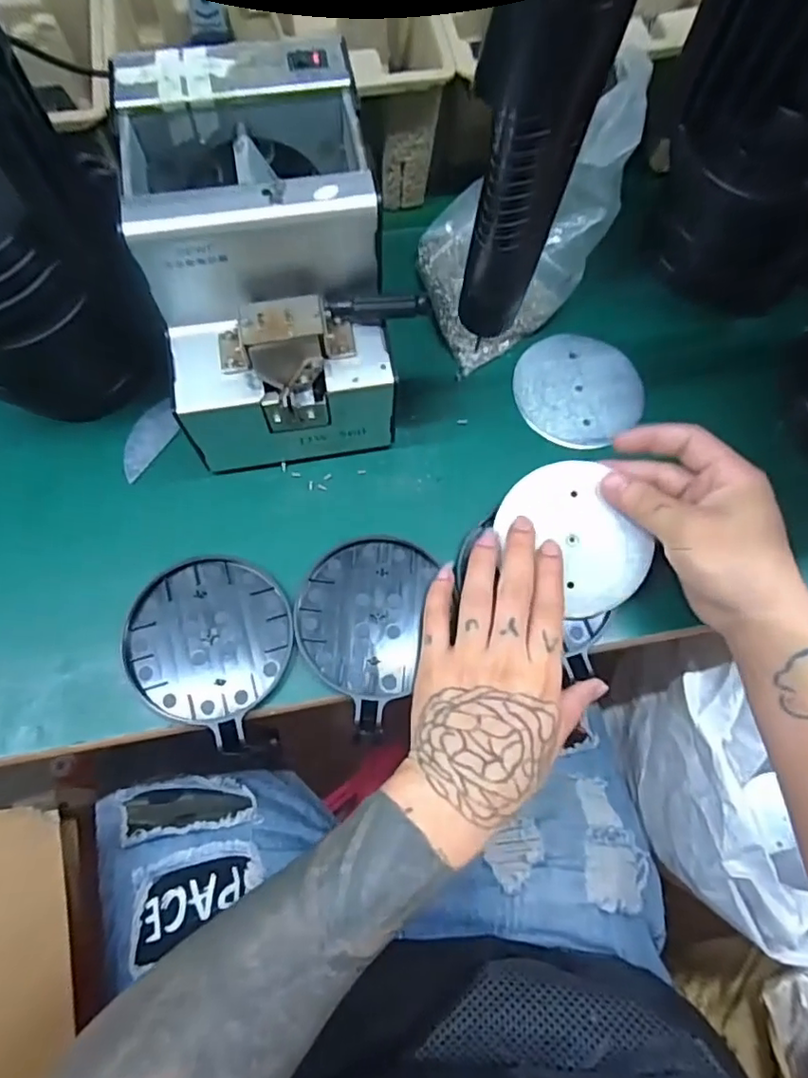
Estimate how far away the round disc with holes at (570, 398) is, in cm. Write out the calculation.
Edge pixels: (513, 392), (644, 392)
Physical size ≈ 9.5 cm
Apparent size = 644 - 513 = 131 px
Focal length ≈ 580 px
Depth = focal length · physical size / apparent size = 580 · 9.5 / 131 = 42.1 cm
